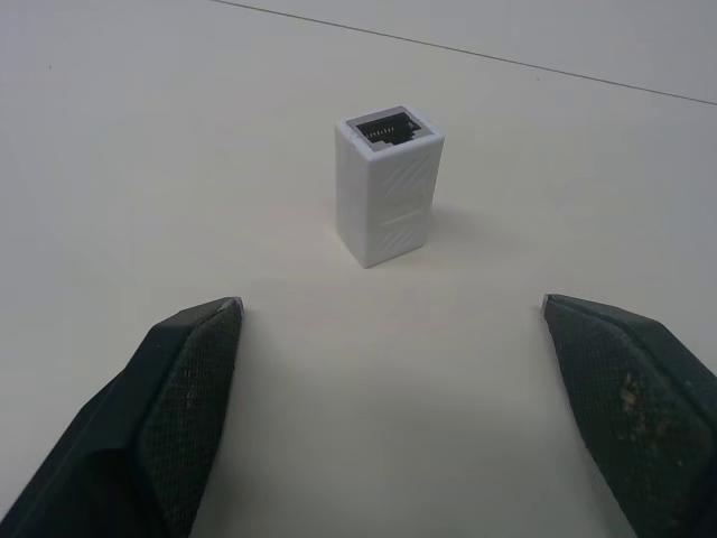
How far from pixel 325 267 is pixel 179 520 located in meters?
0.07

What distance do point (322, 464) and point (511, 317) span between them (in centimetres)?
5.8

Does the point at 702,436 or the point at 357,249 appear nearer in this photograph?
the point at 702,436

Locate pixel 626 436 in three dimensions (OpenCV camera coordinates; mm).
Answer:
(42, 26, 68)

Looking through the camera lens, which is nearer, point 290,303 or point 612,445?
point 612,445

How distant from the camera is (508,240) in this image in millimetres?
127

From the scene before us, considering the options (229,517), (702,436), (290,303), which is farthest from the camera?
(290,303)

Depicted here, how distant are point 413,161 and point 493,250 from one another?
0.133 feet

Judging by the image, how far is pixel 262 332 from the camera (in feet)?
0.35

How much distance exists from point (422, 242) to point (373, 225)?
0.02 metres

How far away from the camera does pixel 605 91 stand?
183mm

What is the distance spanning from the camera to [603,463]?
0.245ft

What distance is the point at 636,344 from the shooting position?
0.224 ft

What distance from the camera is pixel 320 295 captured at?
0.11m

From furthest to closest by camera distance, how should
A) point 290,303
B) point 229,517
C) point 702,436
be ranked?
point 290,303
point 229,517
point 702,436

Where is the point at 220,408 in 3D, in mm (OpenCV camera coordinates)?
(-28, 27, 87)

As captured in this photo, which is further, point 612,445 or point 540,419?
point 540,419

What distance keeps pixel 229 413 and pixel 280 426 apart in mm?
11

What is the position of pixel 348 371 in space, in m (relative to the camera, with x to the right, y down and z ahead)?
(-0.002, 0.023, 0.101)

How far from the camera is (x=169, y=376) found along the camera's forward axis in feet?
0.21

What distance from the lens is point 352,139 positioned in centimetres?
9.7

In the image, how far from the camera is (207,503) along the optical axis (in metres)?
0.08

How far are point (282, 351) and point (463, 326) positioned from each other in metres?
0.04
